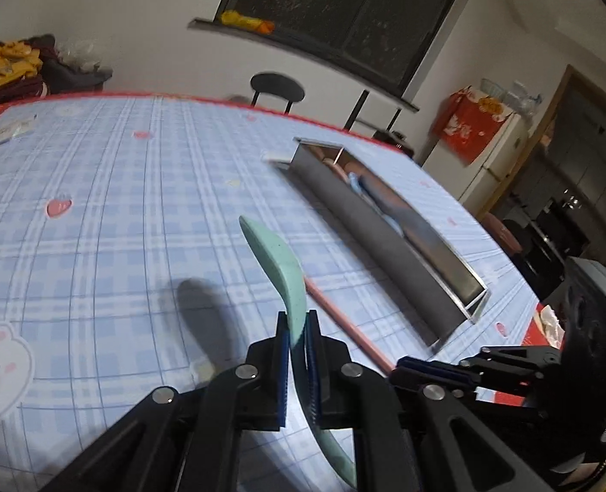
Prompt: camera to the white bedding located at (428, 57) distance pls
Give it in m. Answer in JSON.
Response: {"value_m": null}

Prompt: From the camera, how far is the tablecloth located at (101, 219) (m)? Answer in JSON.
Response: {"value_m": 0.158}

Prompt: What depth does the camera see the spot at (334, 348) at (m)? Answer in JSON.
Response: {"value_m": 0.094}

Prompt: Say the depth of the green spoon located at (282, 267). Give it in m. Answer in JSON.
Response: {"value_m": 0.130}

